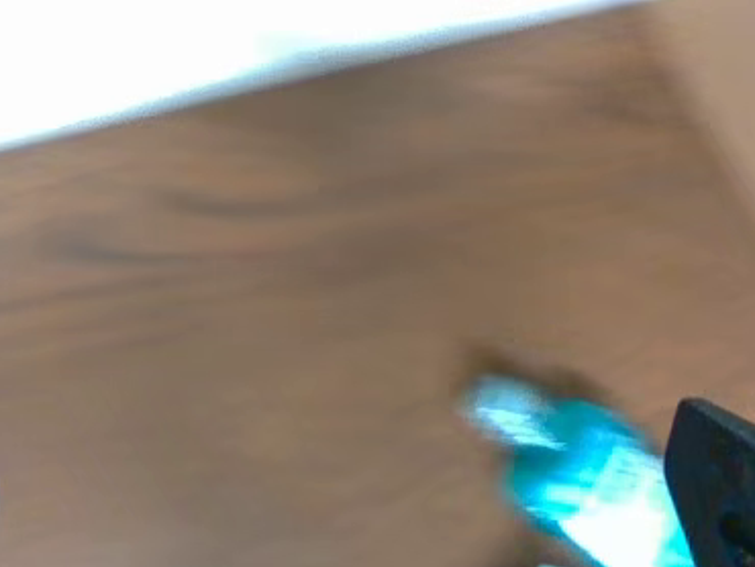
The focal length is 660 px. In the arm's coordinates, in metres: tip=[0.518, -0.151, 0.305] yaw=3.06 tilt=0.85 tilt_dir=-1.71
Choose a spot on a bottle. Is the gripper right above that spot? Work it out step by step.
Bottle: pixel (584, 476)
Where the gripper would land: (282, 512)
Gap right in the picture ≈ 0.164 m
Gap up in the picture ≈ 0.017 m
Picture right, in the arm's axes = (cos(yaw), sin(yaw)) = (cos(3.06), sin(3.06)) = (-0.997, 0.082)
Picture up, in the arm's axes = (-sin(yaw), cos(yaw)) = (-0.082, -0.997)
Move = gap right × picture right + gap up × picture up = 0.164 × (-0.997, 0.082) + 0.017 × (-0.082, -0.997) = (-0.165, -0.004) m
Target = tip + move = (0.518, -0.151) + (-0.165, -0.004) = (0.353, -0.155) m
Length of the move = √((-0.165)² + (-0.004)²) = 0.165 m
Lined up (within 0.02 m)? 0.165 ≥ 0.02, so no
